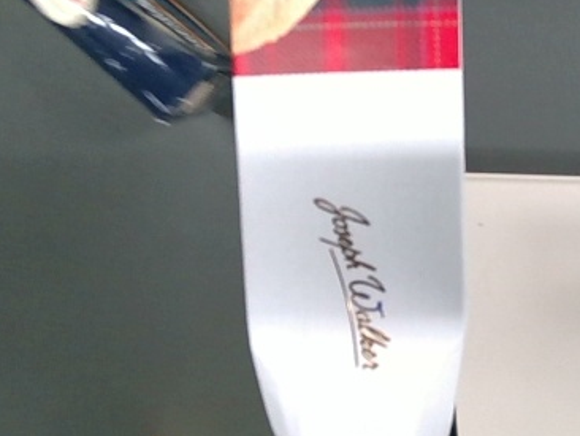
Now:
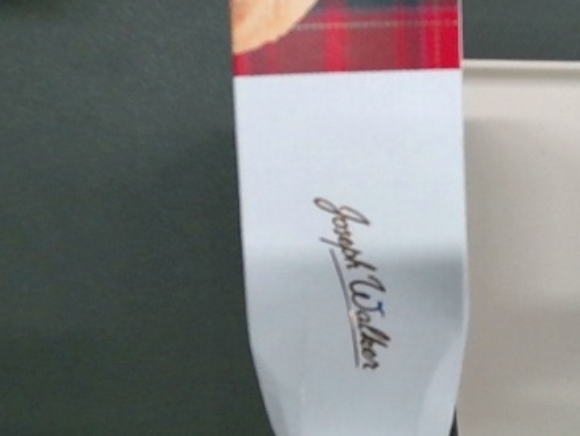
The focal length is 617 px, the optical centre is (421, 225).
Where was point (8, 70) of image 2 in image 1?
hidden
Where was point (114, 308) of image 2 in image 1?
hidden
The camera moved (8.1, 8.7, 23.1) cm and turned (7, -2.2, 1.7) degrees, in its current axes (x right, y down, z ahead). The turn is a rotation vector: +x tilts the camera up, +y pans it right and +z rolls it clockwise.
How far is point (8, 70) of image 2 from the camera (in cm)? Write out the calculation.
Match in image 1: hidden, so can't triangulate
Depth ≈ 24.7 cm
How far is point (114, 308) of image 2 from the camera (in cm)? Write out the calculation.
Match in image 1: hidden, so can't triangulate
Depth ≈ 26.0 cm
